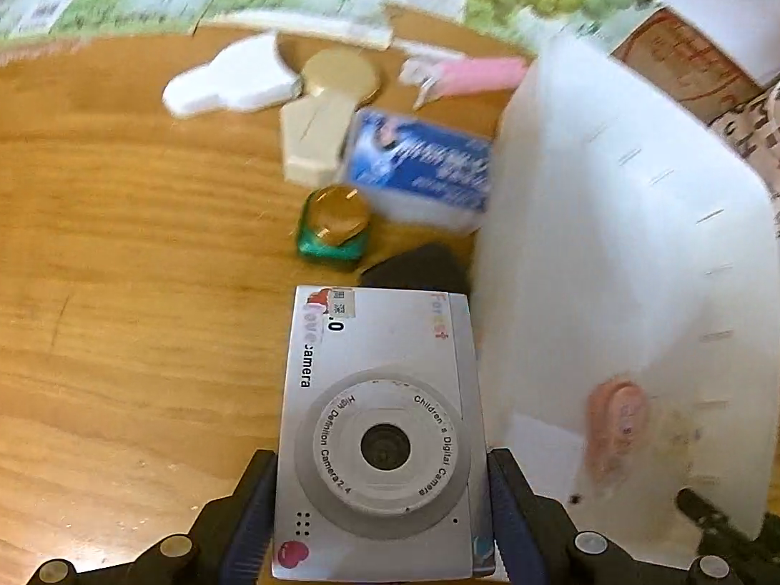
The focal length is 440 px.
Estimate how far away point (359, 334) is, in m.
0.118
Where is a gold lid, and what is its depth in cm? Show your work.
Pixel: (336, 212)
Opposite edges: (309, 229), (362, 196)
Span in pixels = √((362 − 309)² + (229 − 196)²) = 62 px
True span ≈ 3.1 cm
Depth = focal length × true span / span in pixels = 440 × 3.1 / 62 = 22.0 cm
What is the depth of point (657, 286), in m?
0.302
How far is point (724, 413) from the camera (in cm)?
27.1
